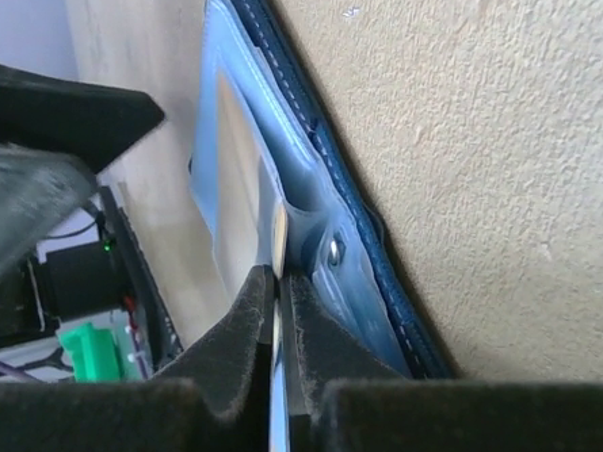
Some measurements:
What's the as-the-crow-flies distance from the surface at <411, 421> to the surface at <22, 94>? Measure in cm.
About 21.2 cm.
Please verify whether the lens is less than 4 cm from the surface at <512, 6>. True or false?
False.
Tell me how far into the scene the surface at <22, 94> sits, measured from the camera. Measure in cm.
About 20.7 cm.
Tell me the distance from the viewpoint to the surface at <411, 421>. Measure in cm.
About 3.3 cm.
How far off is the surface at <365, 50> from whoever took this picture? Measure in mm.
About 104 mm.
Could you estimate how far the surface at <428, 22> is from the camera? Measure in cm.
About 8.7 cm.
